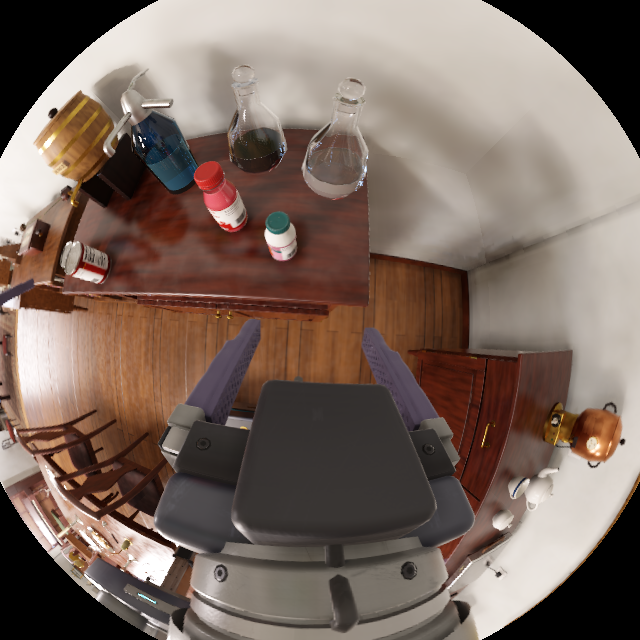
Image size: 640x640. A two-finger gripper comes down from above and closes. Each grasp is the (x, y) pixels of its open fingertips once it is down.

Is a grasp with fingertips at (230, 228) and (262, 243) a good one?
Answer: No

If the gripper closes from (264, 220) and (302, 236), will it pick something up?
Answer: Yes

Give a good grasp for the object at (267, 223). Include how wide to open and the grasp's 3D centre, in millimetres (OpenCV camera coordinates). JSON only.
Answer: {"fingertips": [[262, 225], [298, 240]], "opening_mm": 61, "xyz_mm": [-58, -127, 293]}

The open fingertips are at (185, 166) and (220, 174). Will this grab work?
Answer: No

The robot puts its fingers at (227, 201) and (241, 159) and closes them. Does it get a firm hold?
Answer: No

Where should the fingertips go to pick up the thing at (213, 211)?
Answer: [[196, 197], [233, 175]]

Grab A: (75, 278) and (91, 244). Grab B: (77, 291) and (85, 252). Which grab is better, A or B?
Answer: A

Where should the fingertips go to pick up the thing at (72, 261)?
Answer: [[76, 280], [89, 242]]

